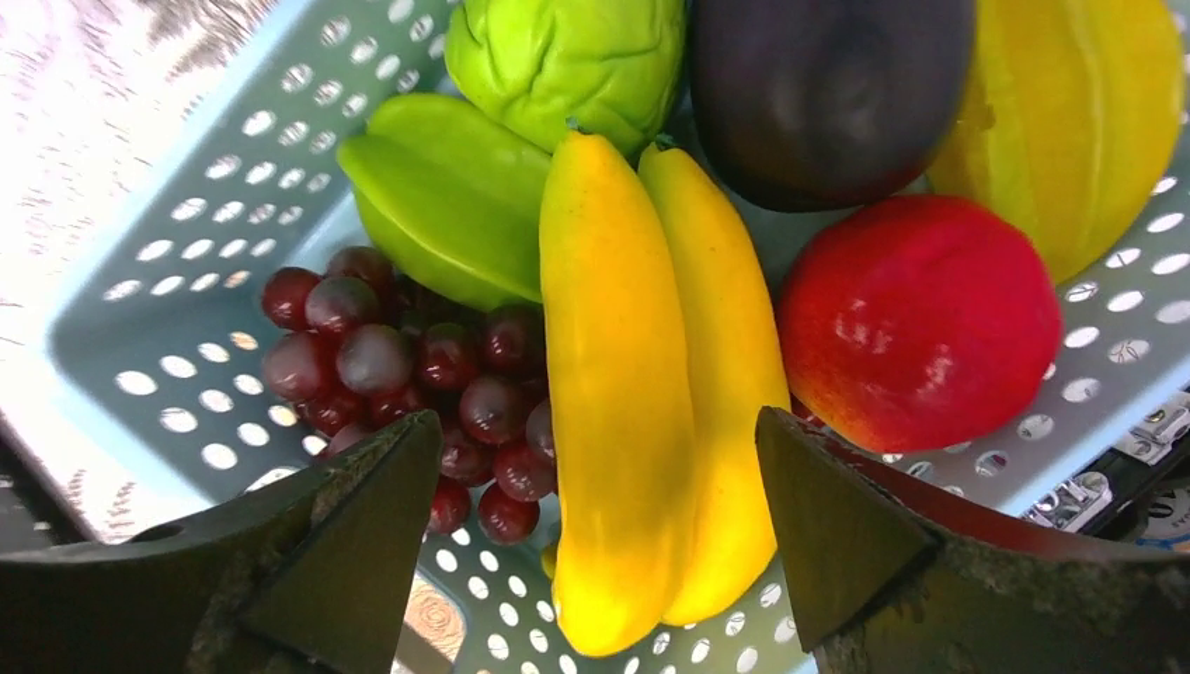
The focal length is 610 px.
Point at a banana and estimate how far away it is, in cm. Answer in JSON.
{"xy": [737, 372], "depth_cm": 16.2}
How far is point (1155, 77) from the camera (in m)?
0.17
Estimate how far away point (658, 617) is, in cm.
16.3
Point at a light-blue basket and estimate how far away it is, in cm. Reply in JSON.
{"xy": [155, 333], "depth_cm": 17.6}
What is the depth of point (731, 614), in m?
0.20
